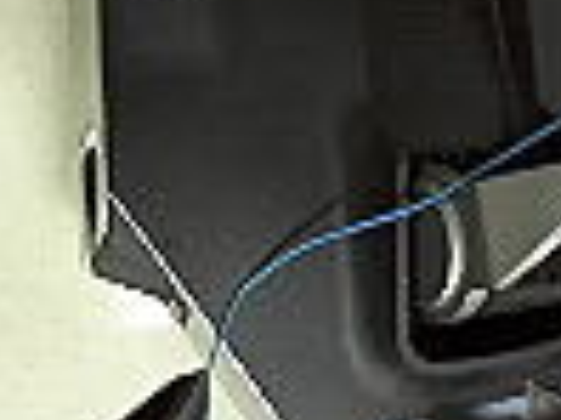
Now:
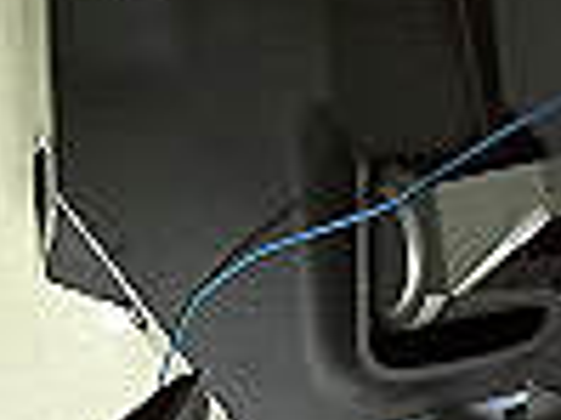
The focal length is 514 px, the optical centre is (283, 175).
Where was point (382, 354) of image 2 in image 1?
[422, 348]
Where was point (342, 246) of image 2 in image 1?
[384, 241]
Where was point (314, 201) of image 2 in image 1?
[355, 196]
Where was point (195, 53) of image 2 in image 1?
[238, 55]
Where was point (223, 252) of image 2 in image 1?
[268, 246]
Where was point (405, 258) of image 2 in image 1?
[446, 252]
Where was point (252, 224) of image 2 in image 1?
[295, 218]
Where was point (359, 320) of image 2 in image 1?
[399, 314]
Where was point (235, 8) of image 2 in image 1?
[276, 10]
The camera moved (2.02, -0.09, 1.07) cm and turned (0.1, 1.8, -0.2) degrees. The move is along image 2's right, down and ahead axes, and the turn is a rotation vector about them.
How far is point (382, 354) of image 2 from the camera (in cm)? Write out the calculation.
Match in image 1: (422, 348)
Lens distortion: small
Without the rotation = (422, 348) rotated by (-0.1, -1.8, 0.2) degrees = (404, 348)
Parallax in x = 404 − 382 = 22 px
Pixels from centre = 404 − 283 = 121 px
Depth = (focal length × move right − pixels from centre × move ahead) ÷ parallax = (514 × 2.02 − 121 × 1.07) ÷ 22 = (1038.28 − 129.47) ÷ 22 = 908.81 ÷ 22 = 41.3 cm
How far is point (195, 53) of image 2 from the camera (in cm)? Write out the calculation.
Match in image 1: (238, 55)
Lens distortion: small
Without the rotation = (238, 55) rotated by (-0.1, -1.8, 0.2) degrees = (222, 55)
Parallax in x = 222 − 195 = 27 px
Pixels from centre = 222 − 283 = -61 px
Depth = (focal length × move right − pixels from centre × move ahead) ÷ parallax = (514 × 2.02 − (-61) × 1.07) ÷ 27 = (1038.28 − (-65.27)) ÷ 27 = 1103.55 ÷ 27 = 40.9 cm
